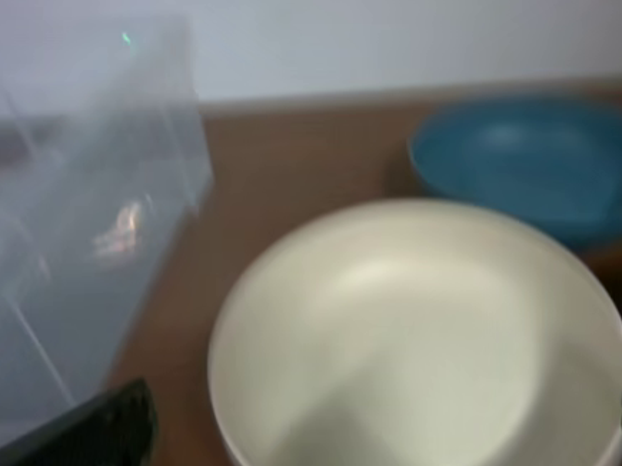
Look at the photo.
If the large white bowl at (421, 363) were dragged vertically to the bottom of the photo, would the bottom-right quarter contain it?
yes
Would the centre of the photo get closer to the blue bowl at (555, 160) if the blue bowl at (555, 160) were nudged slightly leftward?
yes
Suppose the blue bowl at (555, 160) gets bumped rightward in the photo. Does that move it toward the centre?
no
